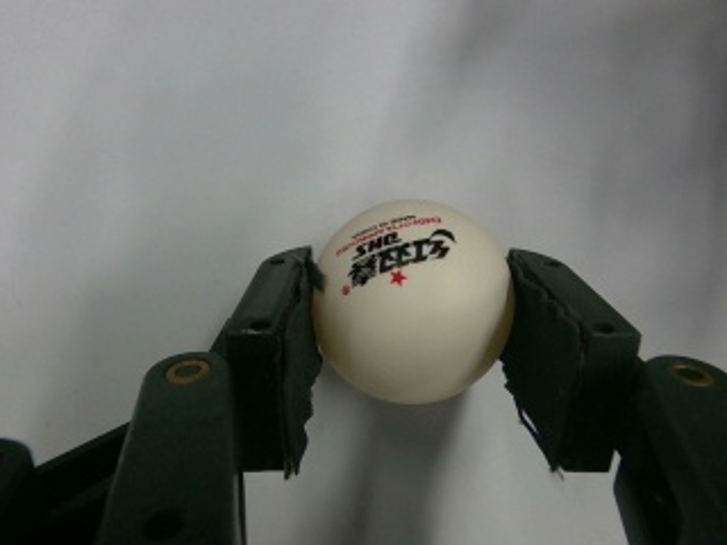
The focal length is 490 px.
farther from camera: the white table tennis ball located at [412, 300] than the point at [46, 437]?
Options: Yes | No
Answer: No
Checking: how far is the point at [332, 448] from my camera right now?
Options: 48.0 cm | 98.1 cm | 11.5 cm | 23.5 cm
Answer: 11.5 cm
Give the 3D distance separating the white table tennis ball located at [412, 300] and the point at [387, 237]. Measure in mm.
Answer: 10 mm
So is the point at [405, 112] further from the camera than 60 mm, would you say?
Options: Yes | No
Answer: Yes
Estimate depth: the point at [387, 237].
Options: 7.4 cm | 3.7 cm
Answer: 7.4 cm
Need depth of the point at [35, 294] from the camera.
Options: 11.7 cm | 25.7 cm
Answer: 11.7 cm
